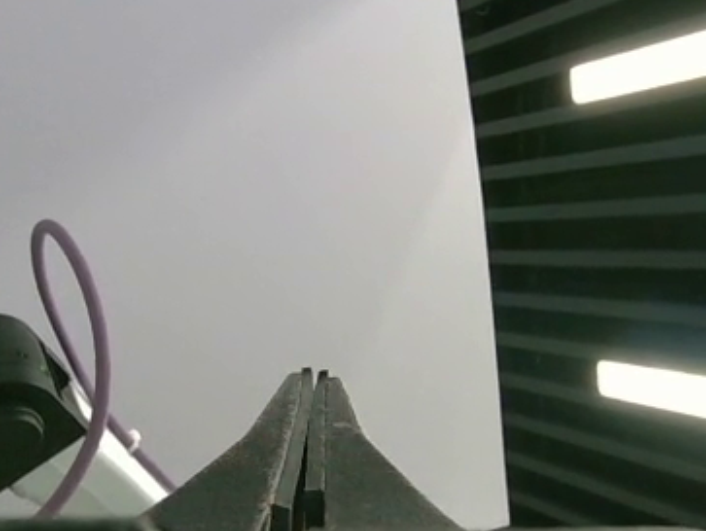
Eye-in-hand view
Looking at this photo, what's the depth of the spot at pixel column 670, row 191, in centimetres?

approximately 211.4 centimetres

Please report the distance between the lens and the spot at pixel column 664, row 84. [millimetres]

approximately 2000 millimetres

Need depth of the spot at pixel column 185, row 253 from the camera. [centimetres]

approximately 78.7 centimetres

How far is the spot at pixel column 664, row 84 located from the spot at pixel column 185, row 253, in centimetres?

approximately 162.7 centimetres

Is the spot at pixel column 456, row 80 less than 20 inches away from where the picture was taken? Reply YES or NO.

NO

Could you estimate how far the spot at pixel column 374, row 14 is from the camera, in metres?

approximately 0.864 metres

